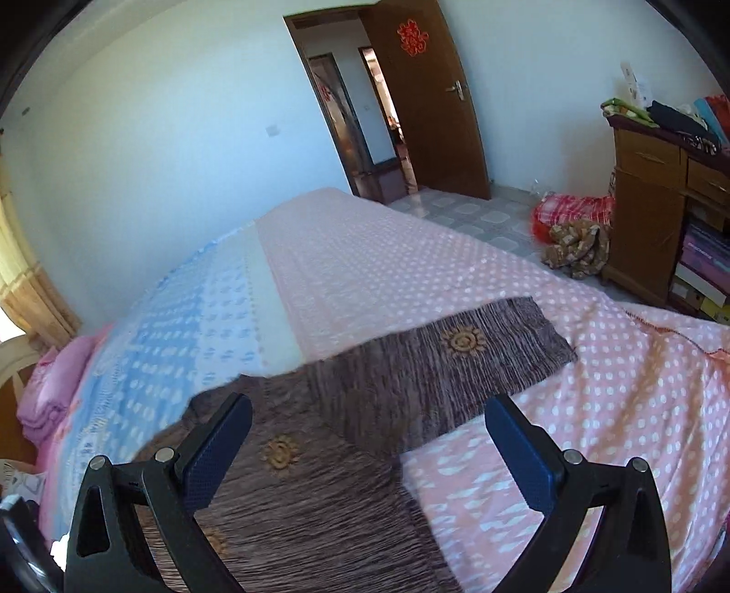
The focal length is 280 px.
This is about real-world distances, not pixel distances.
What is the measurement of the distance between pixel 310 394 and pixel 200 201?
2.113 meters

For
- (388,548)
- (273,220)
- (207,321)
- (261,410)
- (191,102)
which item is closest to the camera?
(388,548)

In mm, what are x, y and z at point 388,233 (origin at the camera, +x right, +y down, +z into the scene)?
(46, -187, 637)

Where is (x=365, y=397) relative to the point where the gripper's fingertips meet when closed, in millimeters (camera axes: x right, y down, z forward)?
(-5, 60, 187)

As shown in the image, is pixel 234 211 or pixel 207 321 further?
pixel 234 211

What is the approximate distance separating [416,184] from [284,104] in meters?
1.834

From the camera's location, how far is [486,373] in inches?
11.35

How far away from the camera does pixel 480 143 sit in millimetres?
1721

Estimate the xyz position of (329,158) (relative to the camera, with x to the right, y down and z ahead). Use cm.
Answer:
(-32.6, -128.8, 206.3)

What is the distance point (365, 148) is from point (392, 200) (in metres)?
1.496

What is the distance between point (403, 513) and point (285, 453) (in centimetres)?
15.5

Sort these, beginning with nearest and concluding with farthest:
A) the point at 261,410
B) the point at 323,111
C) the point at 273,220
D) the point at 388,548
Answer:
1. the point at 388,548
2. the point at 261,410
3. the point at 273,220
4. the point at 323,111

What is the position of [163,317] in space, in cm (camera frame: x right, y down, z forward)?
(-67.7, 1.3, 74.6)

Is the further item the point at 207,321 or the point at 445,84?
the point at 445,84

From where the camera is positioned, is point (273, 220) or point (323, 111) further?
point (323, 111)

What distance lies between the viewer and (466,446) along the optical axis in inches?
9.46

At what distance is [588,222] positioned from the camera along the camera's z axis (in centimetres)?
101.5

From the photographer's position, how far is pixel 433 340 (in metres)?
0.352

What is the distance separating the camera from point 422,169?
251.0cm

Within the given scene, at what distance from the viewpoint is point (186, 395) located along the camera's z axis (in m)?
0.421

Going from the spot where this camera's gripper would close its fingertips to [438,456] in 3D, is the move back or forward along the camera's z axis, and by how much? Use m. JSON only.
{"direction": "forward", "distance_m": 0.113}

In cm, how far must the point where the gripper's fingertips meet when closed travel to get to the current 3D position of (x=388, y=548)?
18.1

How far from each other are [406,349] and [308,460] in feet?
0.595

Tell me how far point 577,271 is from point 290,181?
2.090 meters

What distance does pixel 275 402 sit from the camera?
349 millimetres

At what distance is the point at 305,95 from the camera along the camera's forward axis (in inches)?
67.04

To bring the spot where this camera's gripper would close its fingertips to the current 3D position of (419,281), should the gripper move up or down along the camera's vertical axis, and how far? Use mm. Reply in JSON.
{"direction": "up", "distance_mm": 91}
